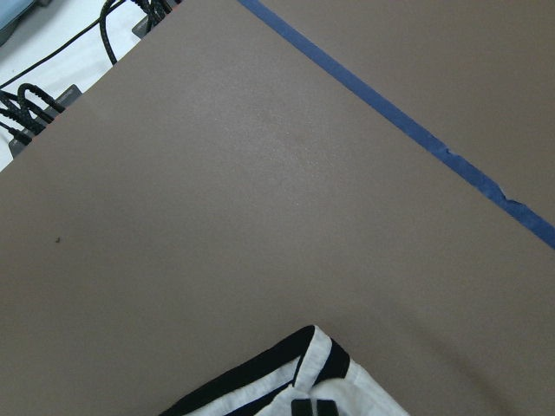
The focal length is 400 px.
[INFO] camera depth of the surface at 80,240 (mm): 273
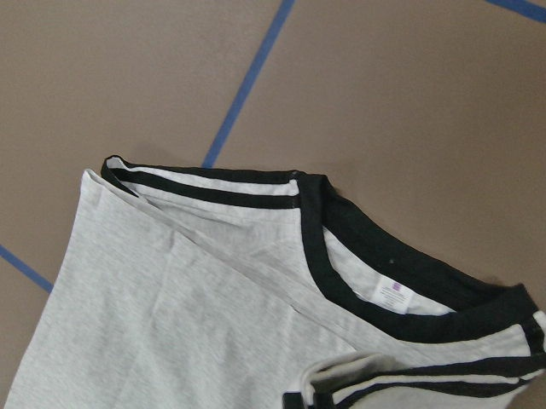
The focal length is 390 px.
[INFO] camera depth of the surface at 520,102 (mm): 275
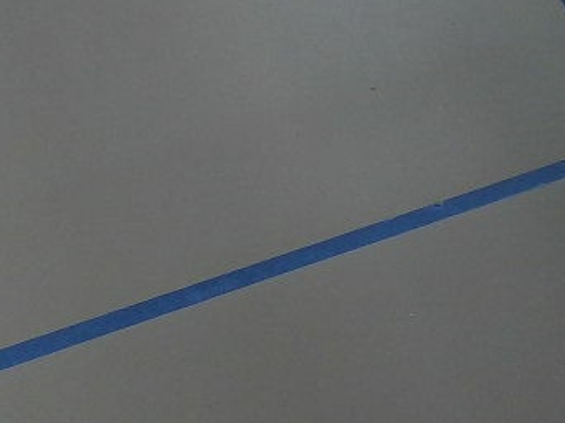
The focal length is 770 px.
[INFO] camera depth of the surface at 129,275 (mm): 402
